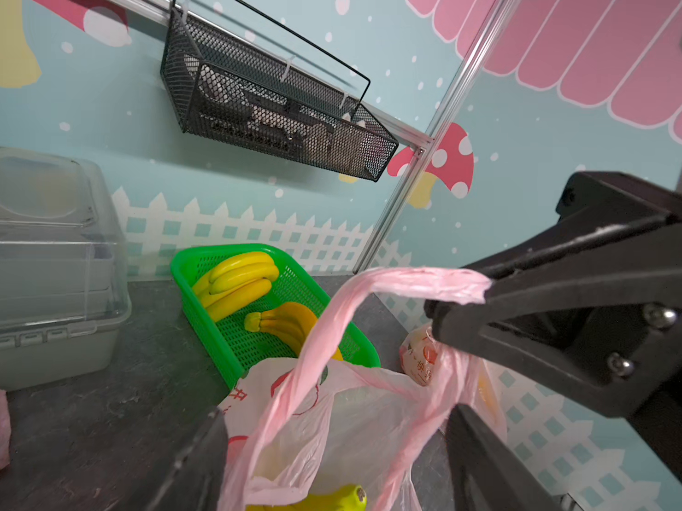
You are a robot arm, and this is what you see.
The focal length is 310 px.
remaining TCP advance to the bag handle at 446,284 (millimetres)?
14

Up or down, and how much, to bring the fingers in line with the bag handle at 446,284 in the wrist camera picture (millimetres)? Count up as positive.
+45

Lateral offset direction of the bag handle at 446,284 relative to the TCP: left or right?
right

